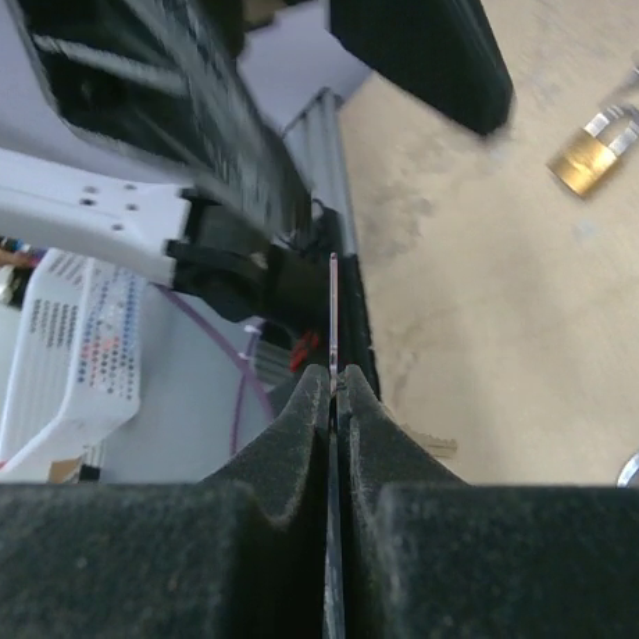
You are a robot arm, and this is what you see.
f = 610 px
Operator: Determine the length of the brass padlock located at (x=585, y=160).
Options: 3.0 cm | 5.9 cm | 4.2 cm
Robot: 5.9 cm
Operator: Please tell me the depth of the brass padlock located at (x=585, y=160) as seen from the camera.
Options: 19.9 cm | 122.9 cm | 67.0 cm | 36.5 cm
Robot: 36.5 cm
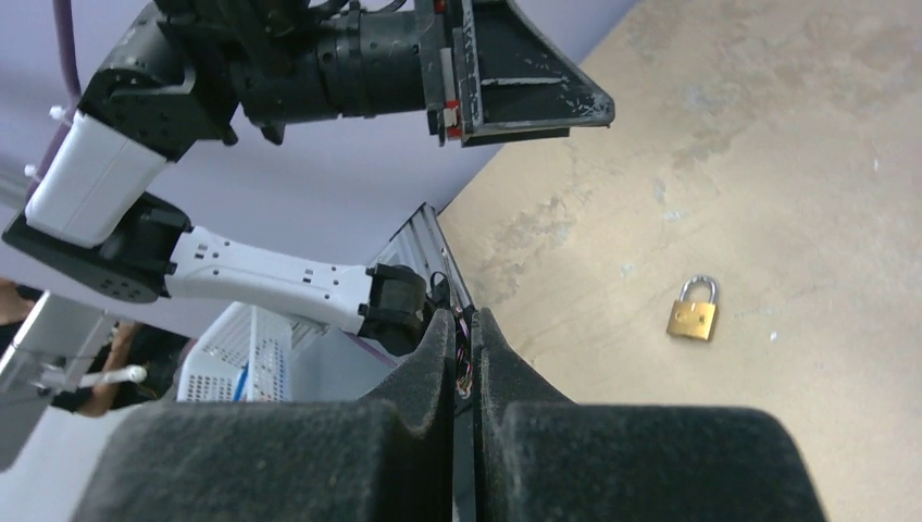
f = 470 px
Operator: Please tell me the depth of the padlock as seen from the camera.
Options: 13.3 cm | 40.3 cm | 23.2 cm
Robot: 40.3 cm
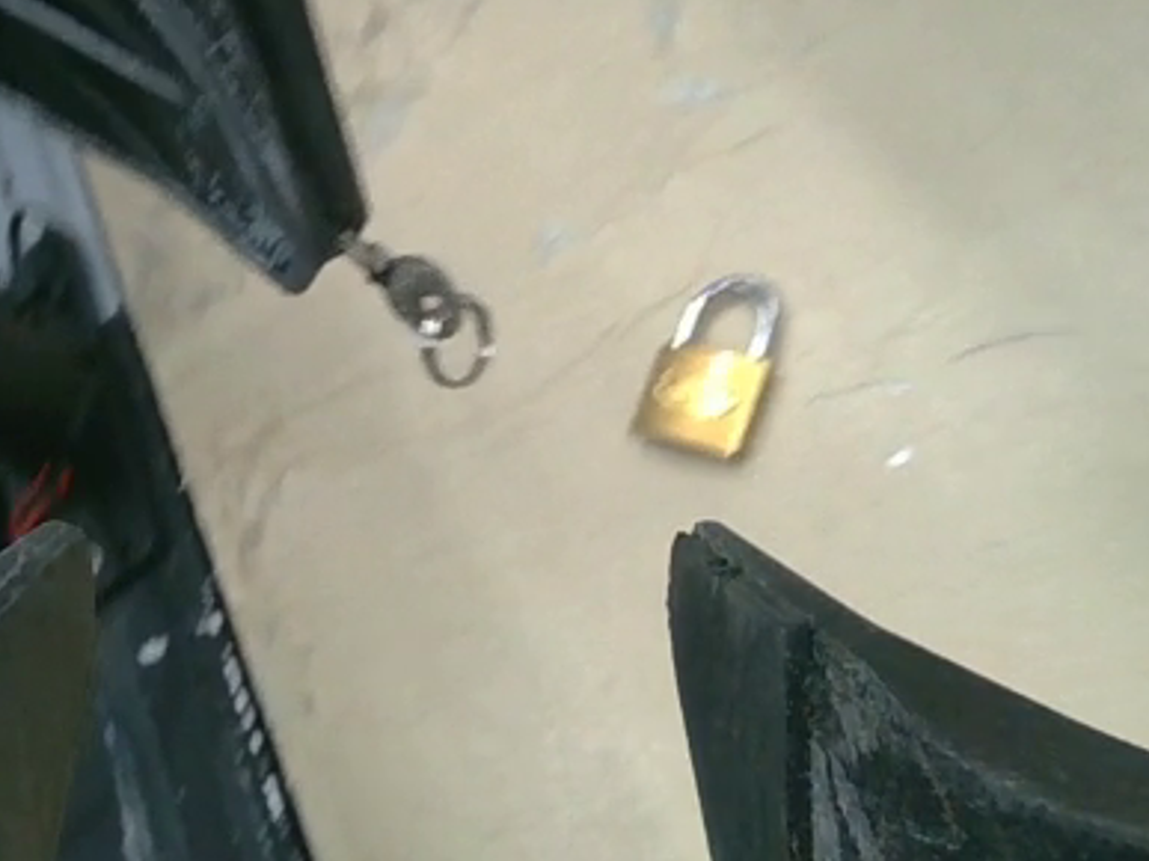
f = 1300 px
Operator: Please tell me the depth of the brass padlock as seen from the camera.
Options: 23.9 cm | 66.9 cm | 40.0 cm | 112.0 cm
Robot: 40.0 cm
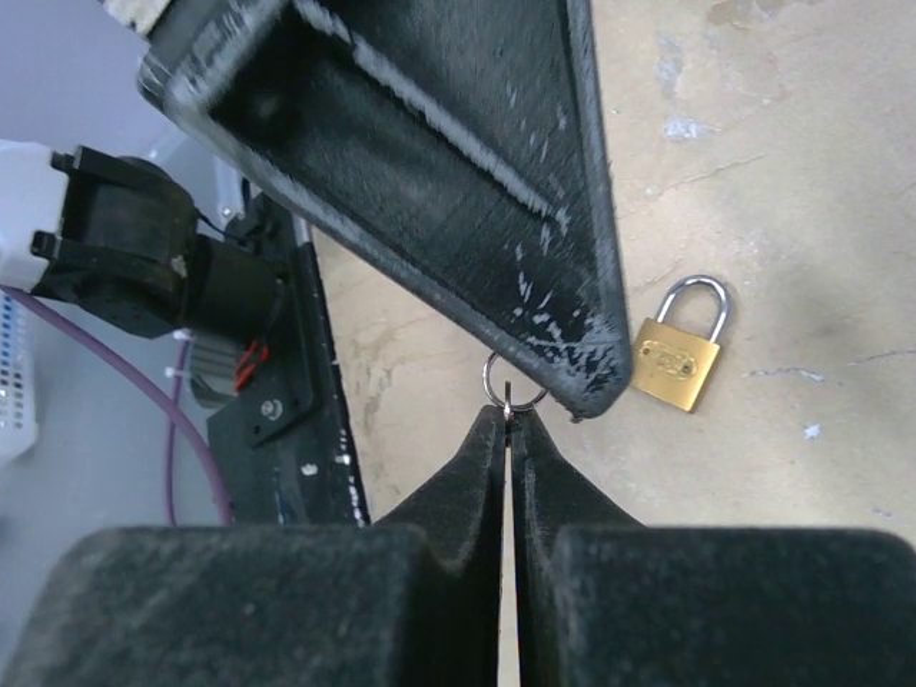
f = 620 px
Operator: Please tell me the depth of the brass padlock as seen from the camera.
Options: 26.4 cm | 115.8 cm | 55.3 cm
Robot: 26.4 cm
